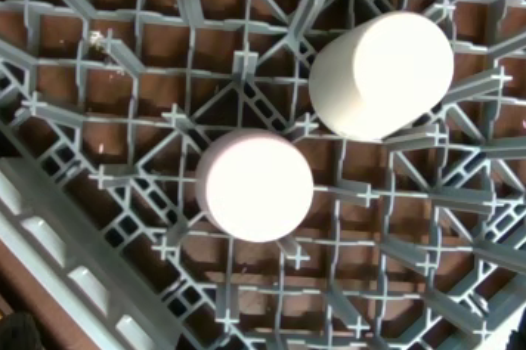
camera depth of the white cup near x=381, y=70: 25.8 cm
width (the white cup near x=381, y=70): 6.0 cm
the white cup near x=381, y=70 real-world length: 9.1 cm
